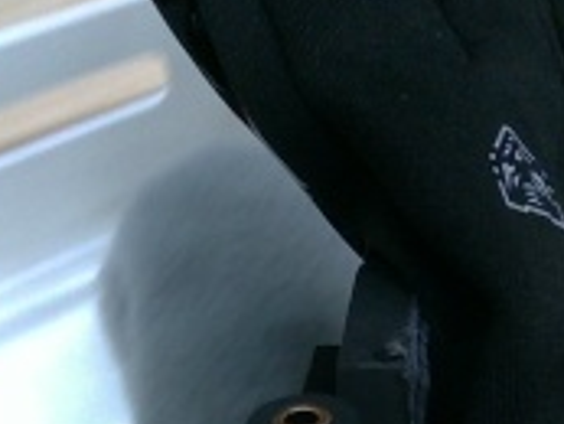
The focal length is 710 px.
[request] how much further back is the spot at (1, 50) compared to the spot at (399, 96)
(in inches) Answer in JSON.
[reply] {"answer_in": 5.0}
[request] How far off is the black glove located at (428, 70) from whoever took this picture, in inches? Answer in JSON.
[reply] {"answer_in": 3.7}
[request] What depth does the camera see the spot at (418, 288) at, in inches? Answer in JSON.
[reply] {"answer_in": 3.7}
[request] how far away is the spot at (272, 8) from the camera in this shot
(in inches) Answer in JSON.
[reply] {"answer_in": 3.8}
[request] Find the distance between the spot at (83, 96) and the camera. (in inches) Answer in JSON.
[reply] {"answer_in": 12.7}
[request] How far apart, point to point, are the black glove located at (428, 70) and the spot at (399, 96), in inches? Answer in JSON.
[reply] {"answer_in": 0.2}
